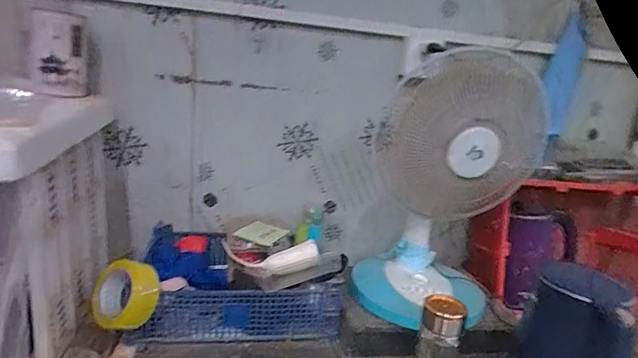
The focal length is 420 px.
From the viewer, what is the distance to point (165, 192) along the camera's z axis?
100.3cm

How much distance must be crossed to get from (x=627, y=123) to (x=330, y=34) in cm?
80.0

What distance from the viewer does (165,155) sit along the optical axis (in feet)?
3.226

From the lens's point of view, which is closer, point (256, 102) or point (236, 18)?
point (236, 18)

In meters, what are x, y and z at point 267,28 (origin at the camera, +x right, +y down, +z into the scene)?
(-0.096, -0.282, 0.789)

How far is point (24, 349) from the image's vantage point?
636 mm

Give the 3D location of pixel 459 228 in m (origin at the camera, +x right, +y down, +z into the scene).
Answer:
(0.363, 0.128, 1.088)

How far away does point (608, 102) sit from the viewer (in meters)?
1.048

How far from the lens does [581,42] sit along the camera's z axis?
971 millimetres

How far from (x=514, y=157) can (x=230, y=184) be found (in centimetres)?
60.4

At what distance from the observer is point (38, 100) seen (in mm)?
820

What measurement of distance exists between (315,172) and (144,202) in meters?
0.417

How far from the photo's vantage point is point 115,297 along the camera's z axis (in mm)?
700

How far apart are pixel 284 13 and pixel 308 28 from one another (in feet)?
0.277

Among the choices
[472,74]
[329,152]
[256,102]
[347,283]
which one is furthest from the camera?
[329,152]

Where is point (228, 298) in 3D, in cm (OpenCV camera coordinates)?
(-16.5, 21.9, 76.9)

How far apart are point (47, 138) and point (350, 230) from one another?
26.99 inches

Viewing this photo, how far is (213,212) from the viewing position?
1.012m

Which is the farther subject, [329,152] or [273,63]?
[329,152]

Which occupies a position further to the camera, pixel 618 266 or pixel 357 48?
pixel 618 266

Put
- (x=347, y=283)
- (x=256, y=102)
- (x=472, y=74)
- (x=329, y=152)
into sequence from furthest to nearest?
(x=329, y=152) > (x=256, y=102) > (x=347, y=283) > (x=472, y=74)

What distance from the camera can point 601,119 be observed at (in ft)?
3.497

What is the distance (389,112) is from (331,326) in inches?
16.14
